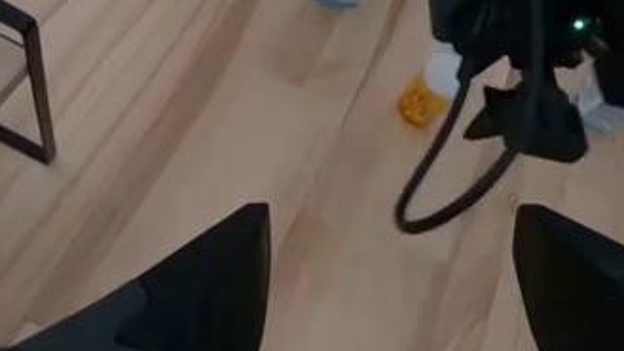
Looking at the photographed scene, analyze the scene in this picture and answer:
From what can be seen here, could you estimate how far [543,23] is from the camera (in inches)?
14.57

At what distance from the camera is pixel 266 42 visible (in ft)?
1.847

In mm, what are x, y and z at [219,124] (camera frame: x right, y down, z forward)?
(-77, -44, 519)

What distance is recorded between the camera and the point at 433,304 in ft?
1.693

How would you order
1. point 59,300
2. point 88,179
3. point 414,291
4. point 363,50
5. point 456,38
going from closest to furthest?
point 456,38
point 59,300
point 88,179
point 414,291
point 363,50

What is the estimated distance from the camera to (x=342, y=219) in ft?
1.708

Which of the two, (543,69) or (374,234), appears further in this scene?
(374,234)

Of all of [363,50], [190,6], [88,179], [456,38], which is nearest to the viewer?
[456,38]

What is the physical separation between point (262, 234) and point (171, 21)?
480 mm

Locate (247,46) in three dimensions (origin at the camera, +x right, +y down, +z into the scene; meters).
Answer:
(-0.058, -0.118, 0.556)

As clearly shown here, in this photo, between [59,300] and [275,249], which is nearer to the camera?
[59,300]

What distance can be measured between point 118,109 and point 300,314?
217mm

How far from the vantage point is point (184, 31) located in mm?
543

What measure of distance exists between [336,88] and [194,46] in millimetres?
133

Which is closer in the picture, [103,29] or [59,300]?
[59,300]

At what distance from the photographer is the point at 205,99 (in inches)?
20.62

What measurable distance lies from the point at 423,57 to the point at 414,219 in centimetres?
17.6

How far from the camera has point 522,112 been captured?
1.206 feet

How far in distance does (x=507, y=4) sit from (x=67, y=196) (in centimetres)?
33.6

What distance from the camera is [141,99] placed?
50.7 centimetres

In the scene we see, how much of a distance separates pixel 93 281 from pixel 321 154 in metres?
0.207

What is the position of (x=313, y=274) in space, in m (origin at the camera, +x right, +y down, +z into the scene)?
(0.002, 0.077, 0.496)

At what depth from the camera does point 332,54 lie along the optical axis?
581 millimetres
